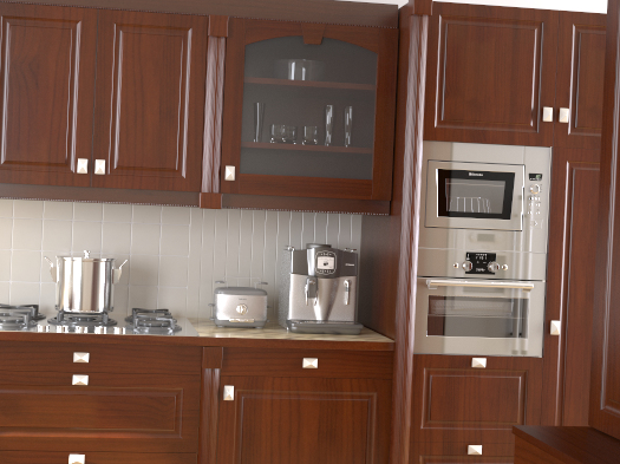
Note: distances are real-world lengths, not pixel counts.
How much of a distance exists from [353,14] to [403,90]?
337mm

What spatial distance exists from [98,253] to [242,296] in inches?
25.8

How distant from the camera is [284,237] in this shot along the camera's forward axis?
4.24m

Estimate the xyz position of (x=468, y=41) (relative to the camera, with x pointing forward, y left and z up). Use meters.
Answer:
(3.77, -0.56, 0.68)

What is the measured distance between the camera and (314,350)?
12.1 feet

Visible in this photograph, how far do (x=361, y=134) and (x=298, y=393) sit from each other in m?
0.97

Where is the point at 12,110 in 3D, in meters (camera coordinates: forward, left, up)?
(3.58, 1.04, 0.42)

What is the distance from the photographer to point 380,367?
3.74 m

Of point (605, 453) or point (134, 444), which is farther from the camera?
point (134, 444)

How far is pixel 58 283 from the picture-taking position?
3750 mm

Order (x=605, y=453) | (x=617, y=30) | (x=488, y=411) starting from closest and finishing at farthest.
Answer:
(x=605, y=453)
(x=617, y=30)
(x=488, y=411)

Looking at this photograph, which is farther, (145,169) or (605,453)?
(145,169)

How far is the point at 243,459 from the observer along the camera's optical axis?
365 cm

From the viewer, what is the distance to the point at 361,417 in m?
3.73

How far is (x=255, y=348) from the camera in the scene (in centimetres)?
365

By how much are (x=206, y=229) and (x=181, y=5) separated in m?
0.94

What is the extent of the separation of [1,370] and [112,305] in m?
0.50

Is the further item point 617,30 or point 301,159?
point 301,159

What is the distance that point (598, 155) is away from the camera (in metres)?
3.88

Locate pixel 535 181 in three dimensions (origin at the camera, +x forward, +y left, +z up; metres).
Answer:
(3.84, -0.81, 0.18)

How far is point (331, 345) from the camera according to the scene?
3656mm

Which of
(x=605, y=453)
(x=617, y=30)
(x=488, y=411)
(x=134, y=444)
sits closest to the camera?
(x=605, y=453)

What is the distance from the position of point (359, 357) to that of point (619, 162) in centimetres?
161
